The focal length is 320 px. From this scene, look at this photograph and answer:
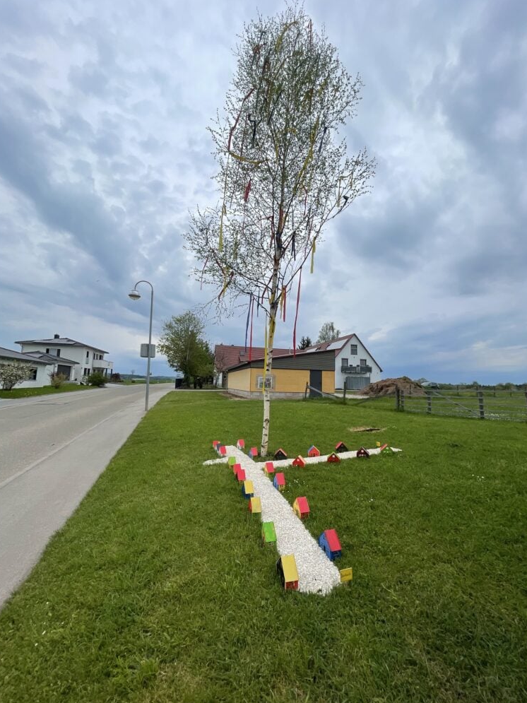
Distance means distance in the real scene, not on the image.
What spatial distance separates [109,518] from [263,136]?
7912mm

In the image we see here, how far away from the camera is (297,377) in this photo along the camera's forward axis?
90.1 ft

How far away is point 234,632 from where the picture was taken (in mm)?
2256

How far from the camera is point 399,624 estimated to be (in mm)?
2298

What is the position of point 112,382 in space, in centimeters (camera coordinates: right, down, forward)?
(-2927, 606, 6113)

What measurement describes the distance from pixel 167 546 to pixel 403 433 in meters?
7.68

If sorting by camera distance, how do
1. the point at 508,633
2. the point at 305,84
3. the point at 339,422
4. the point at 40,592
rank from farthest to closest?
the point at 339,422, the point at 305,84, the point at 40,592, the point at 508,633

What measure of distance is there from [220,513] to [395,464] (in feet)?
11.7

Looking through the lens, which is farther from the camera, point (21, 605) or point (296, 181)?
point (296, 181)

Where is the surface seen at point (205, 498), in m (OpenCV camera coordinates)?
(-0.84, 2.12, 4.55)

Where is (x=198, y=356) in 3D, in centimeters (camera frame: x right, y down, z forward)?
(-904, 71, 4409)

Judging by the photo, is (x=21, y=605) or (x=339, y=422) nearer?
(x=21, y=605)

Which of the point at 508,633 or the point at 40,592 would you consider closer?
the point at 508,633

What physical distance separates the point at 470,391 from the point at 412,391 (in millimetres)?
15216

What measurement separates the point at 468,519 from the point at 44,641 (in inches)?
169

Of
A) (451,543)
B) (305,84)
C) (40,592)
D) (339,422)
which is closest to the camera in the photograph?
(40,592)

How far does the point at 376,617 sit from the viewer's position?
2386 millimetres

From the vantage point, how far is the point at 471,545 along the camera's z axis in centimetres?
327

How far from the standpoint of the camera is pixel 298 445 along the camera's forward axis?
794cm

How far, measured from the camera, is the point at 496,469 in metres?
5.50

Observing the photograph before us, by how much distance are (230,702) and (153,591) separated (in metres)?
1.14

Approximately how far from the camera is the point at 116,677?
195cm

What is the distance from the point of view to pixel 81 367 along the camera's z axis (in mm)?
52198
